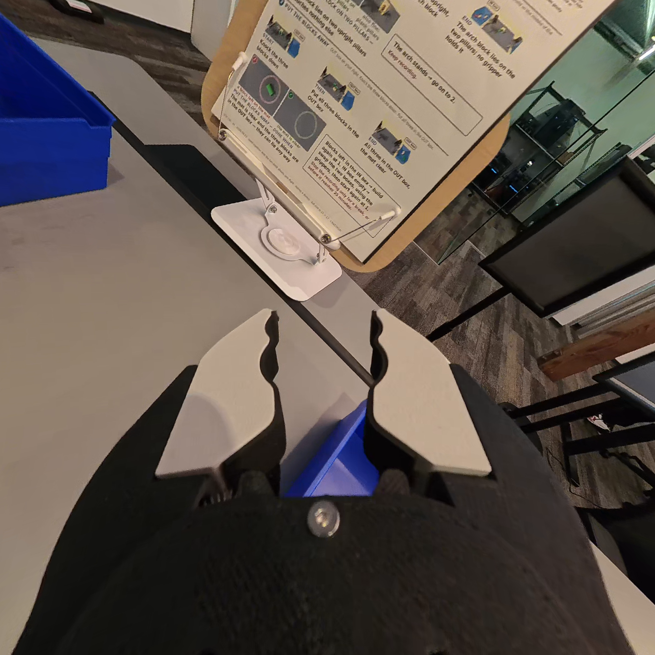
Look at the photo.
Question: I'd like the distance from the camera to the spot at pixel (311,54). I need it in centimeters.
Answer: Its depth is about 31.2 cm.

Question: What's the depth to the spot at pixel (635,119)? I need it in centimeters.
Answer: Its depth is about 401.4 cm.

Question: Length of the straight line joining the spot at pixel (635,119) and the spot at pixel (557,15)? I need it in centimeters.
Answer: Approximately 632.0 cm.

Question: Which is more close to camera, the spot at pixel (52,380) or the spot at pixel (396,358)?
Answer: That's the spot at pixel (396,358).

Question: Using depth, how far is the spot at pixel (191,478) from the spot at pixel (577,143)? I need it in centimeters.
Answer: They're about 688.8 cm apart.

